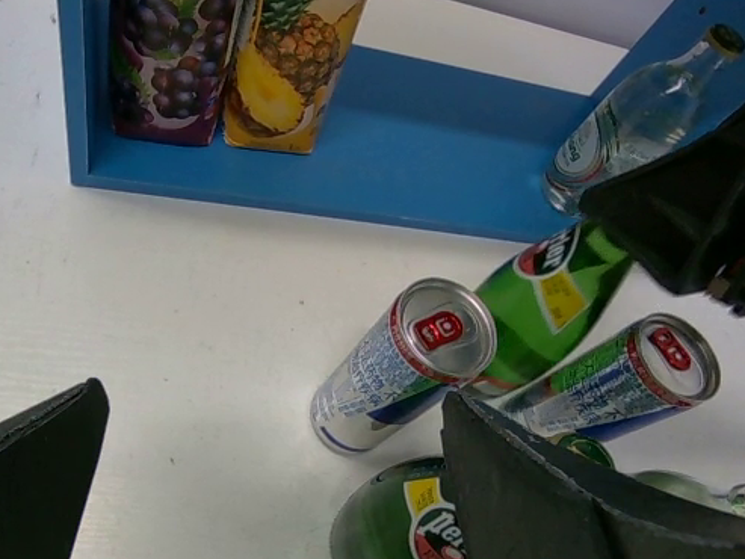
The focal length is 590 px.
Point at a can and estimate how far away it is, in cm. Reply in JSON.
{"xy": [429, 343], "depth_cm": 26.9}
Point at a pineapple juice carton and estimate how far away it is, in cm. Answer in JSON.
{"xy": [299, 9], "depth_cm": 34.5}
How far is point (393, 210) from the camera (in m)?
0.468
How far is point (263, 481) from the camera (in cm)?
35.3
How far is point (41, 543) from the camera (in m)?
0.114
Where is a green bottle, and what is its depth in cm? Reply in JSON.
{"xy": [550, 293], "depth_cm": 31.4}
